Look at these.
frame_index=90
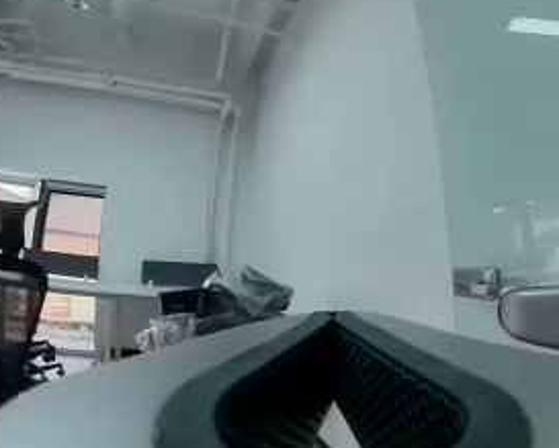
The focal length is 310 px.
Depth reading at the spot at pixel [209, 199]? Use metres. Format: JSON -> {"estimate_m": 3.59}
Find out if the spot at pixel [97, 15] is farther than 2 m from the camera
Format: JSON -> {"estimate": true}
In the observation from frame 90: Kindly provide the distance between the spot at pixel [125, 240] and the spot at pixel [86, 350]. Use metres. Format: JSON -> {"estimate_m": 1.29}
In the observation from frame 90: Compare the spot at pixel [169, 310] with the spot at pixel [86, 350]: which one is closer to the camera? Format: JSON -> {"estimate": "spot at pixel [169, 310]"}
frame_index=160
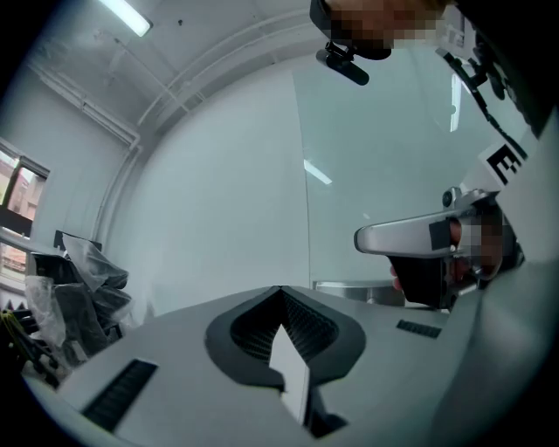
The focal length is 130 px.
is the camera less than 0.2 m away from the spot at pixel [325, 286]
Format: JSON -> {"estimate": false}
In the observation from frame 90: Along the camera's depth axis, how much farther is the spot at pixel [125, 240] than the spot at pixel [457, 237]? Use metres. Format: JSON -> {"estimate_m": 2.57}
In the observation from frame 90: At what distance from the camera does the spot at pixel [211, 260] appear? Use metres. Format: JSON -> {"estimate_m": 3.56}
